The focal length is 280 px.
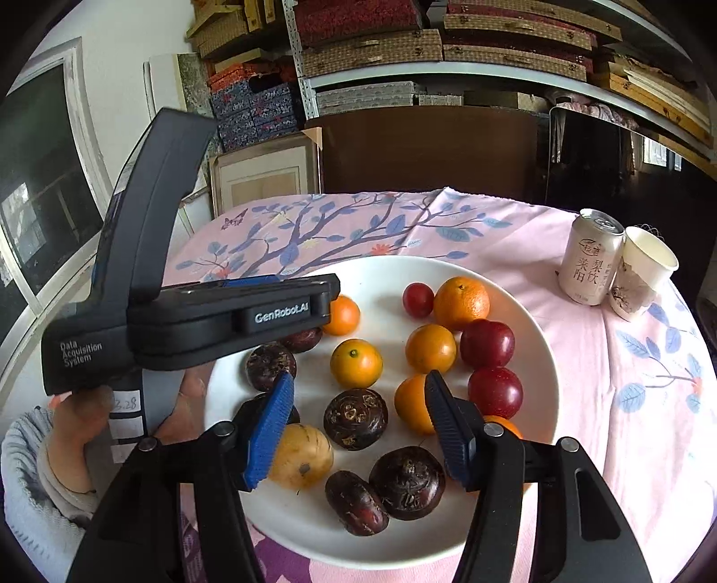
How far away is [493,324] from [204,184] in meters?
1.518

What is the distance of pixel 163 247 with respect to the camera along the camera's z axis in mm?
75

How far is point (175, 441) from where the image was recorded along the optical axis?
3.87 inches

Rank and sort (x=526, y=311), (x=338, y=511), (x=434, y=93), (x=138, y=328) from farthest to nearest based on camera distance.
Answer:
(x=434, y=93)
(x=526, y=311)
(x=338, y=511)
(x=138, y=328)

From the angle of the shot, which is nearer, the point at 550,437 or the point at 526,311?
the point at 550,437

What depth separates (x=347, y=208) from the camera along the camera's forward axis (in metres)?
0.432

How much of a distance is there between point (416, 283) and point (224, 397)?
0.183 metres

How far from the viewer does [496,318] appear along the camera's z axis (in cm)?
20.8

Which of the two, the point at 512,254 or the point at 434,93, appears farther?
the point at 434,93

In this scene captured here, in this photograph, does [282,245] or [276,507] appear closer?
[276,507]

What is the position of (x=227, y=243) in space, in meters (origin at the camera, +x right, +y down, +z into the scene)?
(-0.235, -0.111, 0.440)

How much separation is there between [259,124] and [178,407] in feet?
4.555

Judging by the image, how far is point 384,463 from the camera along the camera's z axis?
0.431 ft

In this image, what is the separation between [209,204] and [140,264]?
1.518m

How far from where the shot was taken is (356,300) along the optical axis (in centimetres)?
26.2

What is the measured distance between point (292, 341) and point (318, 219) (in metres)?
0.268

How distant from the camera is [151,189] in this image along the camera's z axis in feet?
0.216

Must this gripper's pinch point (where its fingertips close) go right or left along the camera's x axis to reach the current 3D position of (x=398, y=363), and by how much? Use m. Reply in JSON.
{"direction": "right", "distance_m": 0.028}

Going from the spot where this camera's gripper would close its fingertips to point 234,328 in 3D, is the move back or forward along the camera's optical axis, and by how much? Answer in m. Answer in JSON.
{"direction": "back", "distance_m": 0.042}

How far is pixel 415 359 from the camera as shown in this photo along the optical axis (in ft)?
0.600

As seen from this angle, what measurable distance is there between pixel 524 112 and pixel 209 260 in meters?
1.014

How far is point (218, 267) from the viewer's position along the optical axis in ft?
1.253

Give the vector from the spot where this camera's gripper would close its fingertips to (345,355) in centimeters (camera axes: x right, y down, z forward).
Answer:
(-1.1, -0.4, 5.2)

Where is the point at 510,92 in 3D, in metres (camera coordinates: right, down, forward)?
(0.539, -0.768, 0.660)

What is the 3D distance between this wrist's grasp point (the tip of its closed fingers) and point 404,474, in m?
0.054

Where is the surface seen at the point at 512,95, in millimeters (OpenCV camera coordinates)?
(543, -752, 657)

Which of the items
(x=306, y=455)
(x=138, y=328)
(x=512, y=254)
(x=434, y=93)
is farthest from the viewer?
(x=434, y=93)
